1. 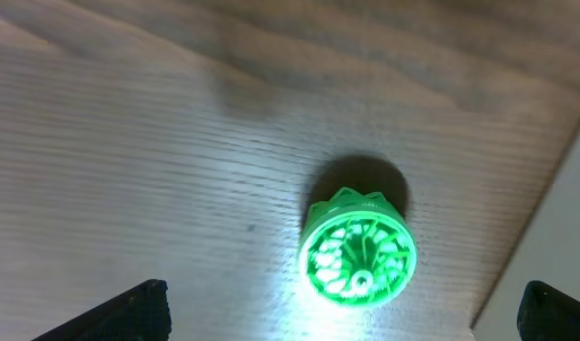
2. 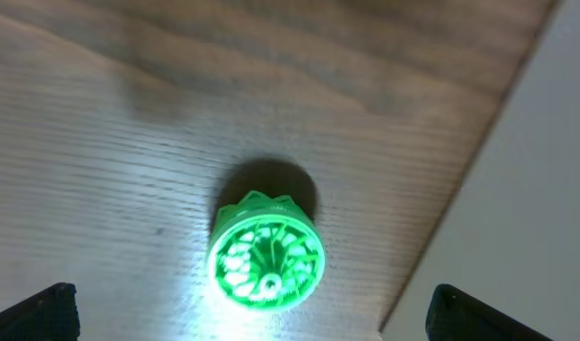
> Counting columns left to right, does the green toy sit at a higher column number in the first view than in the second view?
Yes.
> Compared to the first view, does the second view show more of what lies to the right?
Yes.
